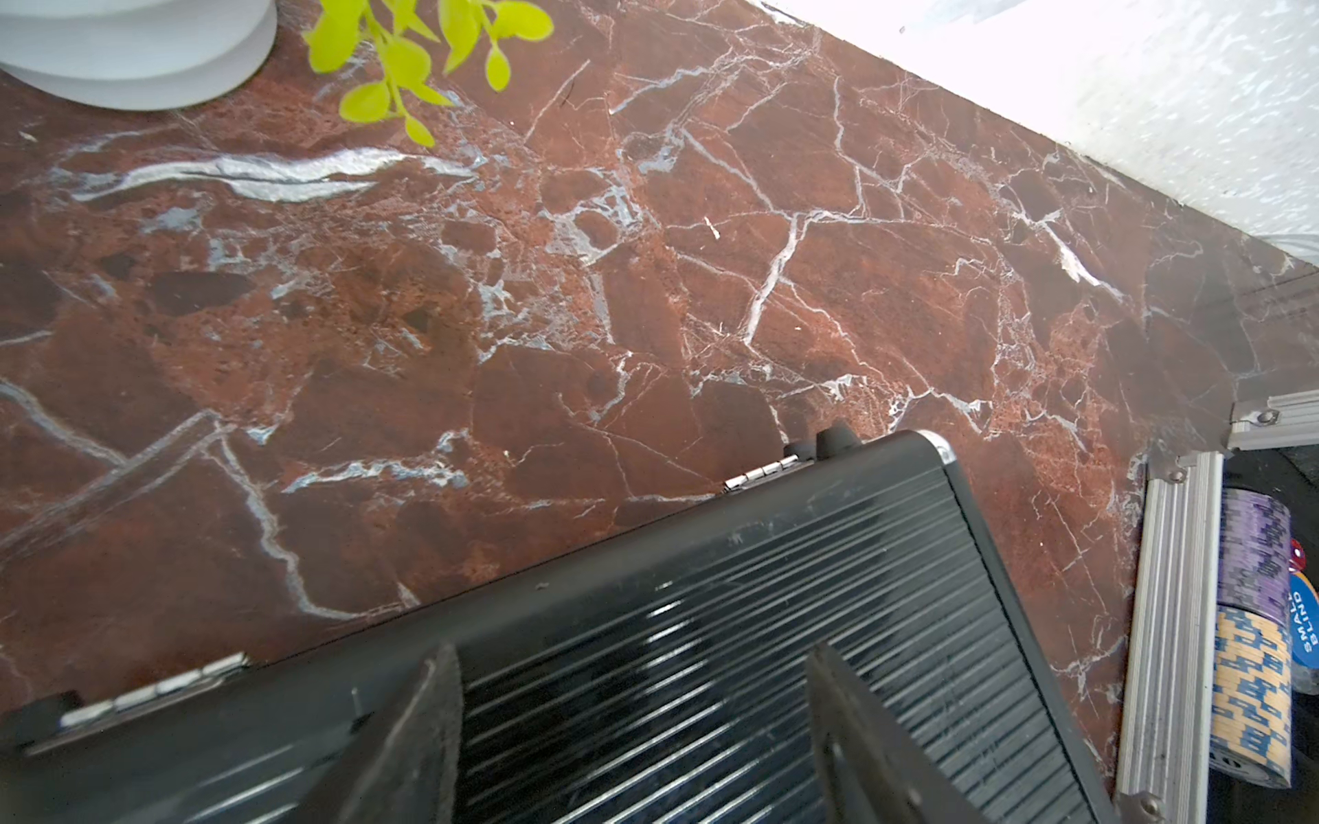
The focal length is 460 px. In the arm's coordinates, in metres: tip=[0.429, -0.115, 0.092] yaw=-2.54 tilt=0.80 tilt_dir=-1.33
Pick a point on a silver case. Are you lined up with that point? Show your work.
Silver case: at (1170, 607)
Where the gripper would land if it went straight down: (629, 651)
Gap right in the image ~ 0.320 m
Gap up in the image ~ -0.009 m (measured parallel to the ground, though from here the point appears above the landing spot)
Image right, in the arm's axes = (cos(yaw), sin(yaw)) = (cos(-2.54), sin(-2.54)) = (-0.824, -0.566)
Image up, in the arm's axes = (-sin(yaw), cos(yaw)) = (0.566, -0.824)
Move = gap right * image right + gap up * image up = 0.320 * (-0.824, -0.566) + (-0.009) * (0.566, -0.824) = (-0.269, -0.174) m
Goal = tip + move = (0.429, -0.115) + (-0.269, -0.174) = (0.160, -0.289) m
Length of the move = sqrt((-0.269)**2 + (-0.174)**2) = 0.320 m
Lined up (within 0.02 m)? 0.320 >= 0.02, so no
